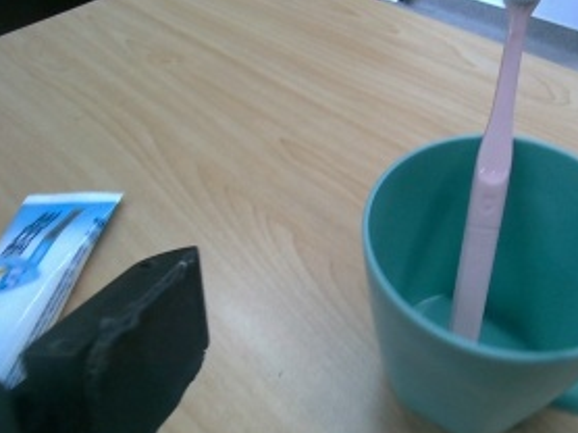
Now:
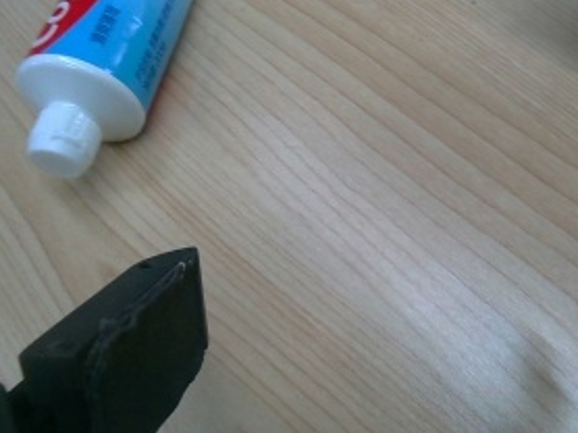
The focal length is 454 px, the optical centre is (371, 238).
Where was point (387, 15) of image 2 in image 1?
[203, 391]
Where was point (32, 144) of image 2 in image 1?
out of view
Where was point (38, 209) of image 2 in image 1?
out of view
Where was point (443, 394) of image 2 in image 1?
out of view
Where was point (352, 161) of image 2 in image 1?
out of view
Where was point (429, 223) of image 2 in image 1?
out of view
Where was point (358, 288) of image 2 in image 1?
out of view
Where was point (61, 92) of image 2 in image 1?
out of view
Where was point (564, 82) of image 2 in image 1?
out of view
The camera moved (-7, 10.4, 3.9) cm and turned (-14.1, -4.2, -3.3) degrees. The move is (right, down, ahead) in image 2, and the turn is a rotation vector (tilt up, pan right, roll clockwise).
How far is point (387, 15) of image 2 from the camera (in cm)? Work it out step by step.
Same point in image 1: (203, 391)
Lens distortion: small
Without the rotation = (203, 391) rotated by (14.1, 4.2, 3.3) degrees = (242, 264)
Shift in y = 264 - 15 = 249 px
Pixels from centre = 264 - 238 = 26 px
Depth = (focal length * move down - pixels from centre * move ahead) / shift = (454 * 10.4 - 26 * 3.9) / 249 = (4721.6 - 101.4) / 249 = 4620.2 / 249 = 18.6 cm
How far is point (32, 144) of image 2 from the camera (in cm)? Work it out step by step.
Same point in image 1: out of view, so can't triangulate
Depth by eye: about 13.3 cm
